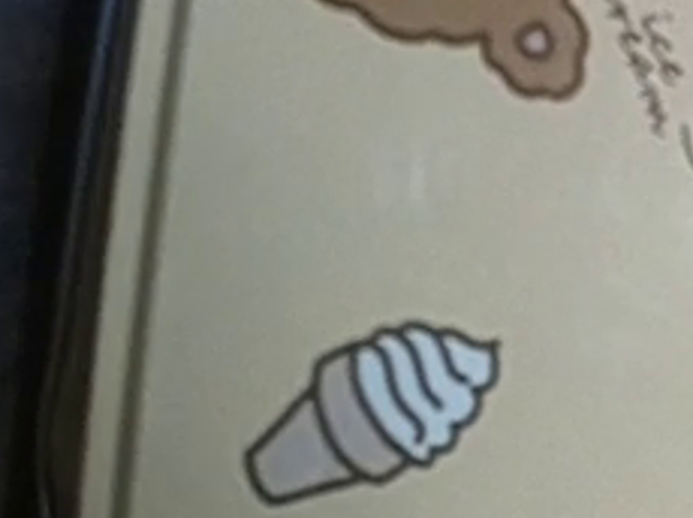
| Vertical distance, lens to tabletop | 8.3 cm |
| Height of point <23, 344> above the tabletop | 0.0 cm |
